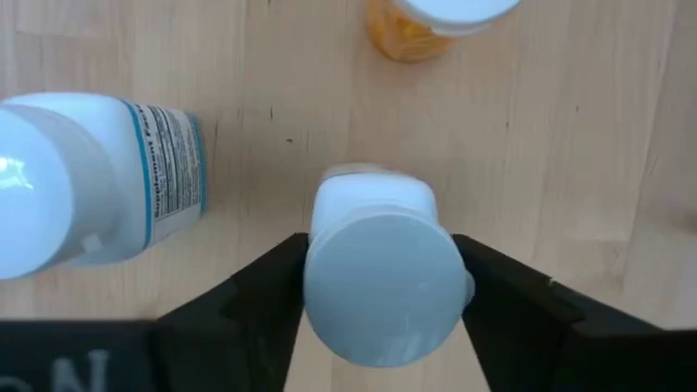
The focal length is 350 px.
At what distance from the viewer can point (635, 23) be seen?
159 mm

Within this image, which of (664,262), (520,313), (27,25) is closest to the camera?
(520,313)

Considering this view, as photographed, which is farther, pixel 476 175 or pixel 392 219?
pixel 476 175

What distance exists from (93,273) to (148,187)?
92 millimetres

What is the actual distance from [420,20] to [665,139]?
151 mm

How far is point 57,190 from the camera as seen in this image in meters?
0.075

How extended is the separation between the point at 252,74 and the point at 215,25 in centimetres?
2.5

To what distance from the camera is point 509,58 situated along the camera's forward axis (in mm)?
158

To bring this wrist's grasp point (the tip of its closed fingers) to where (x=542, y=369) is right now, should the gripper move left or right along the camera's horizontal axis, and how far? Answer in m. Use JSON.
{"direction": "right", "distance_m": 0.026}

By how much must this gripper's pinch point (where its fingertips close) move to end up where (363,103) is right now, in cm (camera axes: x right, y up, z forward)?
(-0.4, 6.0, 4.9)

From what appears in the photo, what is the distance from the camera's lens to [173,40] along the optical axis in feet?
0.495

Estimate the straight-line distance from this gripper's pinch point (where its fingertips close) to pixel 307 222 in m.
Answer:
0.062

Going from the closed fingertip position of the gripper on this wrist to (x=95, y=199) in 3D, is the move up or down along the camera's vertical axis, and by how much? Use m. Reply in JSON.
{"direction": "up", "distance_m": 0.018}

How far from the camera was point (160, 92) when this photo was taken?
15.3 cm

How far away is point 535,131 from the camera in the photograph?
16.3 centimetres

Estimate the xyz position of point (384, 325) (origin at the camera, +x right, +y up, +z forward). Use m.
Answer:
(0.009, -0.030, 0.083)

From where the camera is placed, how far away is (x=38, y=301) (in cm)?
16.2

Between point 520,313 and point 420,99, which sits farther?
point 420,99

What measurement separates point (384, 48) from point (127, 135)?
10.3 centimetres

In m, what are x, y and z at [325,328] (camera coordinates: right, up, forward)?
(-0.005, -0.031, 0.084)

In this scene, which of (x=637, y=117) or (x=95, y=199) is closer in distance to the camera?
(x=95, y=199)

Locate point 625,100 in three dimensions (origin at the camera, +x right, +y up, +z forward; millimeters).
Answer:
(130, 45, 163)

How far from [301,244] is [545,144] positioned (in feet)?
0.422

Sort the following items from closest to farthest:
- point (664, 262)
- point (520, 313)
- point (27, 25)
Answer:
point (520, 313)
point (27, 25)
point (664, 262)

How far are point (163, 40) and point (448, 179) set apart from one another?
0.457 ft

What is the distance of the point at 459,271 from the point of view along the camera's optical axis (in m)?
0.083

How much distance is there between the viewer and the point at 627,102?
6.43 inches
